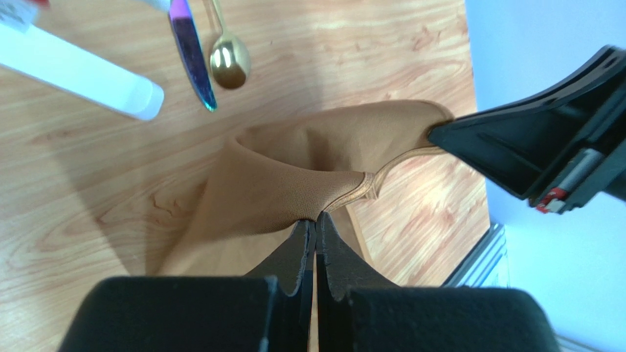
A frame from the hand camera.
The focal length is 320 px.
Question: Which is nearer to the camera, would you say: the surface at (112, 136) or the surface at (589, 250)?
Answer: The surface at (112, 136).

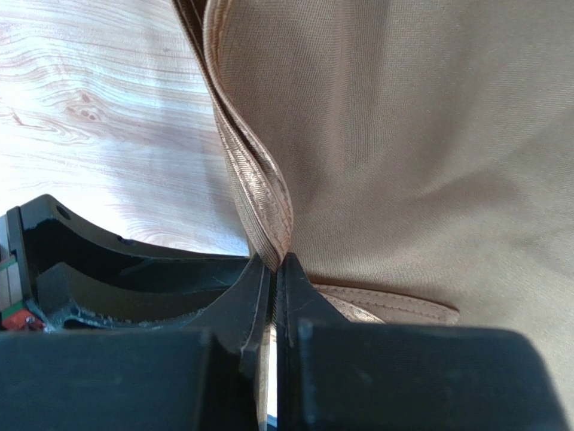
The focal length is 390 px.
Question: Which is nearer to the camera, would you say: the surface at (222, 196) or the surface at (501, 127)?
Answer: The surface at (501, 127).

